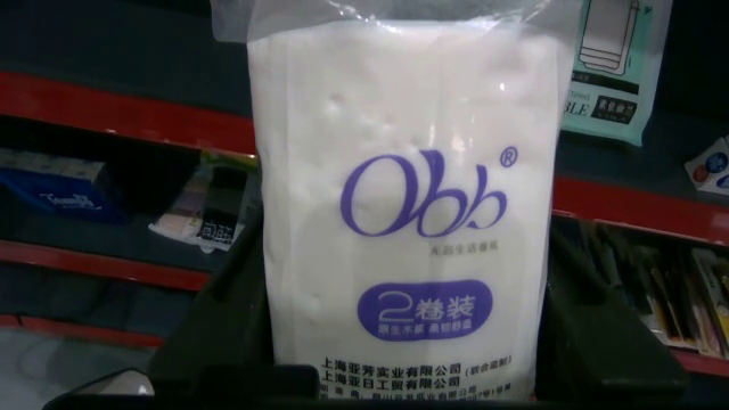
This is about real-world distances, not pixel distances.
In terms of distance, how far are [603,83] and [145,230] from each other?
2.500 feet

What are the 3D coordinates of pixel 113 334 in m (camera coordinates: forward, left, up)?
(1.021, 0.660, -0.353)

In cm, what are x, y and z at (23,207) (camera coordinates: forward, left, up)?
(72.7, 64.0, -0.9)

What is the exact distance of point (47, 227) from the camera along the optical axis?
0.717 m

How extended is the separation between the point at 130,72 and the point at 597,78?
17.68 inches

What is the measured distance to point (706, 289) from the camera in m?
0.799

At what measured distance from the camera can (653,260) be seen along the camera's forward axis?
826 mm

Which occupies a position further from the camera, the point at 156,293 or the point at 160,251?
the point at 156,293

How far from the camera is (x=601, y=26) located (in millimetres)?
366

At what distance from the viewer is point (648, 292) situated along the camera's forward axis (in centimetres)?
76.1

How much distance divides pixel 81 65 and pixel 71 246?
1.608ft

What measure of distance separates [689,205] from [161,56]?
54.0cm

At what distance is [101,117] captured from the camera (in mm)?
349

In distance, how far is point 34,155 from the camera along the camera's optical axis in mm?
619

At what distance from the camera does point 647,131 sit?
41.6 cm

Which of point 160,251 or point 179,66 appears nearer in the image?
point 179,66

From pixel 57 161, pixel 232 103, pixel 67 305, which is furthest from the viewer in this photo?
pixel 67 305

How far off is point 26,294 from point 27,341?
141 mm

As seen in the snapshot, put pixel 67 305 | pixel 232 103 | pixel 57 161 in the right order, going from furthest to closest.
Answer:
pixel 67 305 > pixel 57 161 > pixel 232 103

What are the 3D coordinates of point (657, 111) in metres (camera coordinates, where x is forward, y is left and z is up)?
(0.445, -0.355, 0.110)

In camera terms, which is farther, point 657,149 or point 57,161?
point 57,161

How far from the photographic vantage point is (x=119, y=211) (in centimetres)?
69.7

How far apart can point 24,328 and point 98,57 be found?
3.483 feet
